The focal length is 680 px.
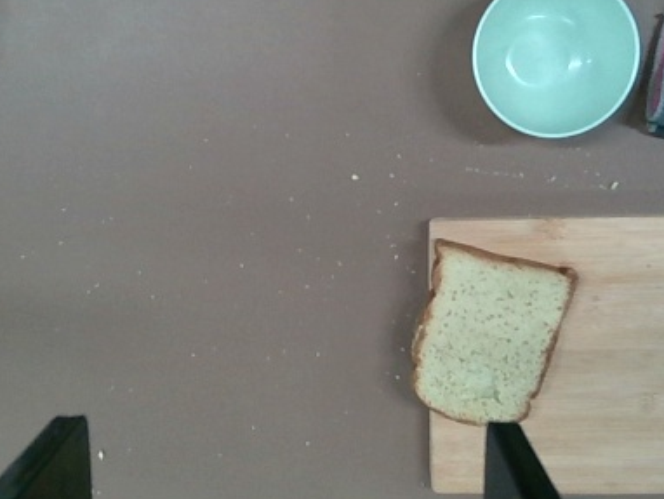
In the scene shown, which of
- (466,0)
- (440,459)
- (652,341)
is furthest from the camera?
(440,459)

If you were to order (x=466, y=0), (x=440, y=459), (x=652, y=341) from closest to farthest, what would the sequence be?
(x=466, y=0) → (x=652, y=341) → (x=440, y=459)

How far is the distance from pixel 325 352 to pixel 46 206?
27.1 cm

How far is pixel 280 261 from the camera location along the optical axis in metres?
0.57

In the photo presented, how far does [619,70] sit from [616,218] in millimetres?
120

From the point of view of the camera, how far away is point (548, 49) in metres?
0.51

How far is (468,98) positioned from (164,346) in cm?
33.4

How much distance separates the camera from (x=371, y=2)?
1.712 ft

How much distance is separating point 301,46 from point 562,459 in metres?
0.41

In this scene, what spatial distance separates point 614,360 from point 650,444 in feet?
0.26

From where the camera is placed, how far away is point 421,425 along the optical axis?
0.59m

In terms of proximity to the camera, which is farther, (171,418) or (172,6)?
(171,418)

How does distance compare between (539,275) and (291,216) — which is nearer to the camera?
(539,275)

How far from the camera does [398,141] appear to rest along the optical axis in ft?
1.78

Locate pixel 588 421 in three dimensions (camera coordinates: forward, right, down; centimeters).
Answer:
(57.0, 21.4, 14.3)

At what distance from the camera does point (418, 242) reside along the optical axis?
1.842 ft

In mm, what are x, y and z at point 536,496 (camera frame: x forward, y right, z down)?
(120, 36, 43)

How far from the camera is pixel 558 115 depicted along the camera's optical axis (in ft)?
1.65

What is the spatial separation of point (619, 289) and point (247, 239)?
307 millimetres

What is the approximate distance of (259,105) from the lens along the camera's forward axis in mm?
545

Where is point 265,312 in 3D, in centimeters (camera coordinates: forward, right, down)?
(58.3, -5.7, 5.3)

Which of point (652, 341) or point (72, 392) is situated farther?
point (72, 392)

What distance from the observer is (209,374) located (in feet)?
1.96
